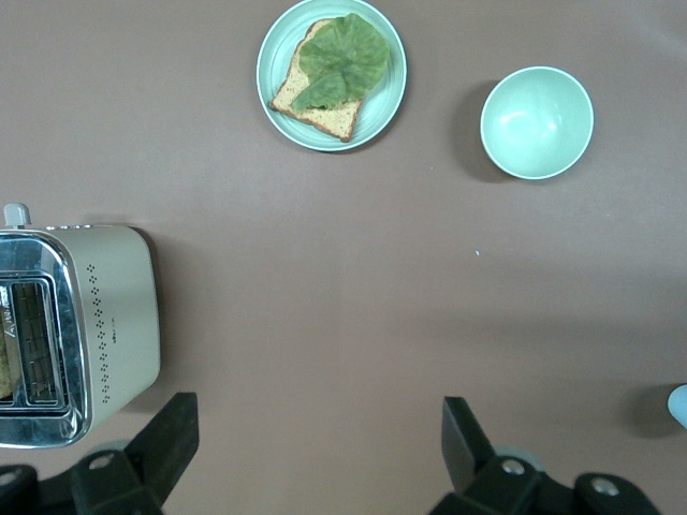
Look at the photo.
Estimate the distance that separates the toaster at column 116, row 333 and the surface at column 538, row 464. Roughly is fine.
I get 61 centimeters.

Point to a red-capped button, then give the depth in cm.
I don't see a red-capped button.

Depth estimate for the surface at column 394, row 189, please. Roughly is fine.
I'd say 57 centimeters.

